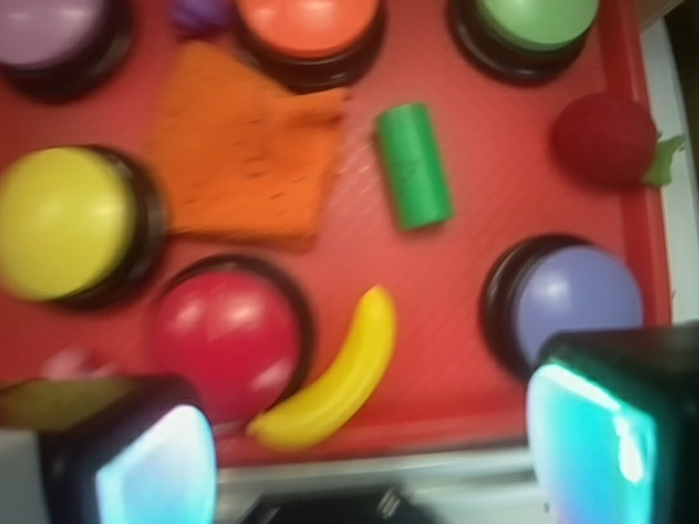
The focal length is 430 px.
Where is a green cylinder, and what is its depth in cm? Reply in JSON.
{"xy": [411, 156], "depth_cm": 21.9}
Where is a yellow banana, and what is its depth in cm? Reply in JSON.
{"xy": [301, 422], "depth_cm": 20.8}
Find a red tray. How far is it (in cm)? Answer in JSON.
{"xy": [445, 396], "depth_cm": 23.7}
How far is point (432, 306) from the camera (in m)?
0.239
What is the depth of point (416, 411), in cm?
23.4
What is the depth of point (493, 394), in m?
0.240
